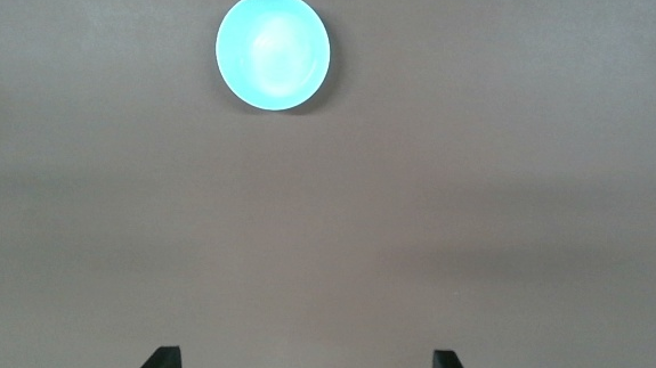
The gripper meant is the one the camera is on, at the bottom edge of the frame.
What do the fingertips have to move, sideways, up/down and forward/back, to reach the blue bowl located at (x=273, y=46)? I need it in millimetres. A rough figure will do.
Left: 60 mm, up: 190 mm and forward: 348 mm.
